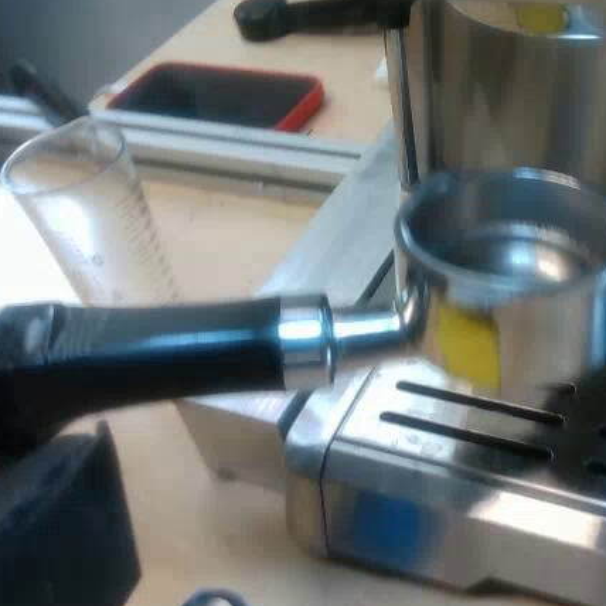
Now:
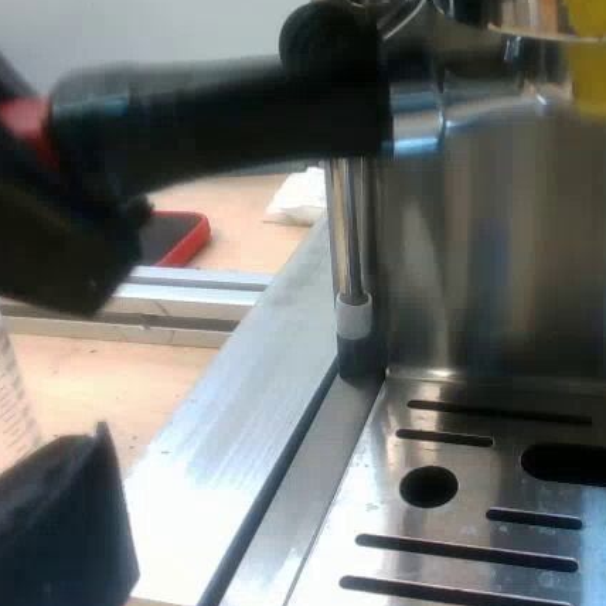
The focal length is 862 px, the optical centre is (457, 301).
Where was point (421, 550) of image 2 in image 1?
[445, 397]
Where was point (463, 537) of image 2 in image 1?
[480, 390]
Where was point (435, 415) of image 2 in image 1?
hidden
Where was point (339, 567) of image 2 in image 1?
[381, 404]
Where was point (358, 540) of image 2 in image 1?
[399, 385]
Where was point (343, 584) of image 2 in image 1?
[383, 417]
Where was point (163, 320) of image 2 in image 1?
[277, 181]
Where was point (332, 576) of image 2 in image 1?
[375, 411]
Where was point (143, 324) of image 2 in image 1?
[262, 184]
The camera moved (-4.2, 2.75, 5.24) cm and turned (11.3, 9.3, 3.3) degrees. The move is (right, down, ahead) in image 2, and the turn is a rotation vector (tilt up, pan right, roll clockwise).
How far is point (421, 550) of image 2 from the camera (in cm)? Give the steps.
Same point in image 1: (445, 397)
Lens distortion: small
Corrected for the turn = (445, 397) rotated by (-11.3, -9.3, -3.3) degrees = (311, 583)
Parallax in x = 311 - 421 = -110 px
Pixels from centre = 311 - 457 = -146 px
Depth = (focal length × move right - pixels from centre × move ahead) / parallax = (862 × (-4.2) - (-146) × 5.24) / (-110) = (-3620.4 - (-765.04)) / (-110) = -2855.36 / (-110) = 26.0 cm
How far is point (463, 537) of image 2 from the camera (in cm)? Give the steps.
Same point in image 1: (480, 390)
Lens distortion: small
Corrected for the turn = (480, 390) rotated by (-11.3, -9.3, -3.3) degrees = (347, 572)
Parallax in x = 347 - 463 = -116 px
Pixels from centre = 347 - 457 = -110 px
Depth = (focal length × move right - pixels from centre × move ahead) / parallax = (862 × (-4.2) - (-110) × 5.24) / (-116) = (-3620.4 - (-576.4)) / (-116) = -3044 / (-116) = 26.2 cm
